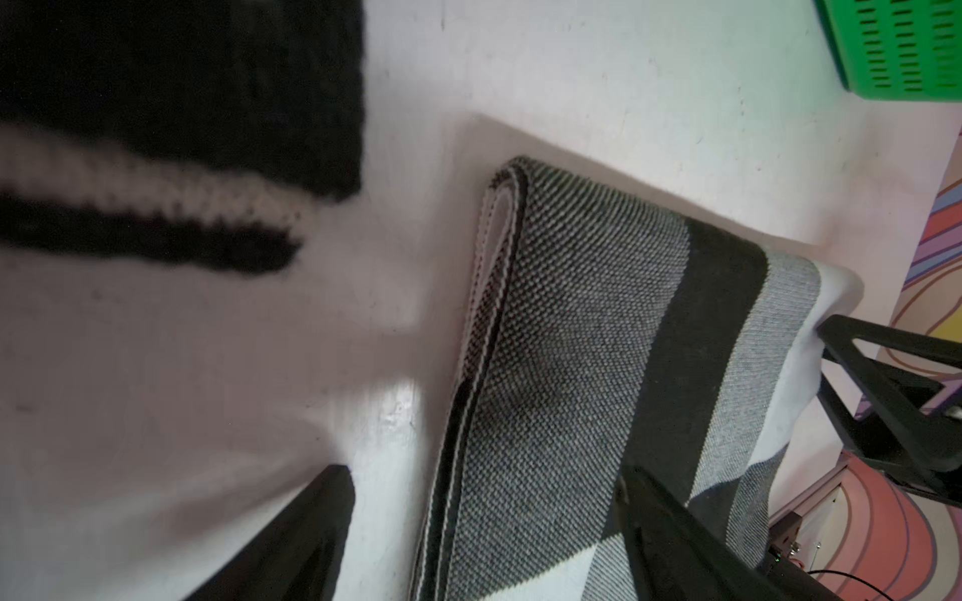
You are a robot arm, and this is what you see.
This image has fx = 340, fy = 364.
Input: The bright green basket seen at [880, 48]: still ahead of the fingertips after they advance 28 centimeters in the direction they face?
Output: no
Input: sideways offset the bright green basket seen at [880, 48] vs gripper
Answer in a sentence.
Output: The lateral move that lines the hand up with the bright green basket seen at [880, 48] is 0.205 meters to the right.
